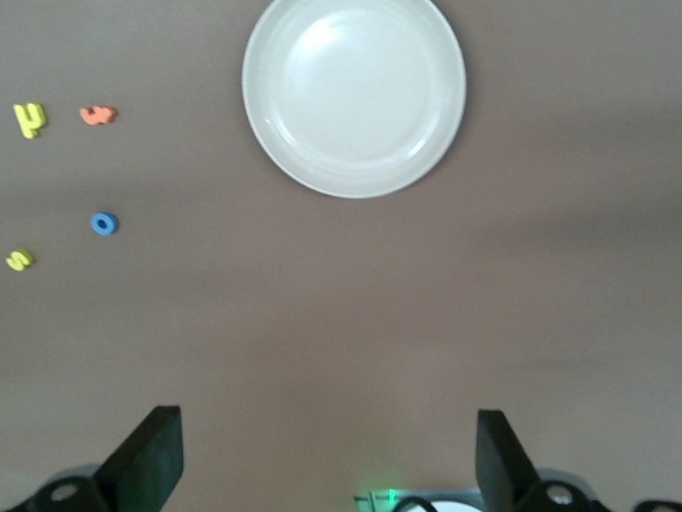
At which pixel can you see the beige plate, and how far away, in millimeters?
(355, 82), 457 millimeters

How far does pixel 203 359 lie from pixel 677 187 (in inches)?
21.51

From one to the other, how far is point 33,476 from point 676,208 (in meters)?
0.89

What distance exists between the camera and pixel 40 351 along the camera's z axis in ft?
2.13

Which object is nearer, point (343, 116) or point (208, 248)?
point (343, 116)

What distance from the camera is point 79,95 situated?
0.50 meters

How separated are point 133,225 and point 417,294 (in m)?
0.32

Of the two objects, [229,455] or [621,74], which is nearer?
[621,74]

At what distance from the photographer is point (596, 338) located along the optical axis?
1.756 feet

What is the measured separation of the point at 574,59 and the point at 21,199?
583mm

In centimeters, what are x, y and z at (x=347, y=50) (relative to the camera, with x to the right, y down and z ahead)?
(0.6, -18.6, 44.6)

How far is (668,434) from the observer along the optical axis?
1.884 ft

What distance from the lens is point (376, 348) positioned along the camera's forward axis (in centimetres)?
57.9

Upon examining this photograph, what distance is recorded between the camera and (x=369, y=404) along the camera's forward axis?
0.61 meters

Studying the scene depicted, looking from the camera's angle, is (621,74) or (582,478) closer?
(621,74)

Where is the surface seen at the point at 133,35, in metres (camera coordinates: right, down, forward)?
(-0.195, -0.208, 0.473)

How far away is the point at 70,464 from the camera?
2.381 feet

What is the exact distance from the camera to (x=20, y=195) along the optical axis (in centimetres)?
56.1
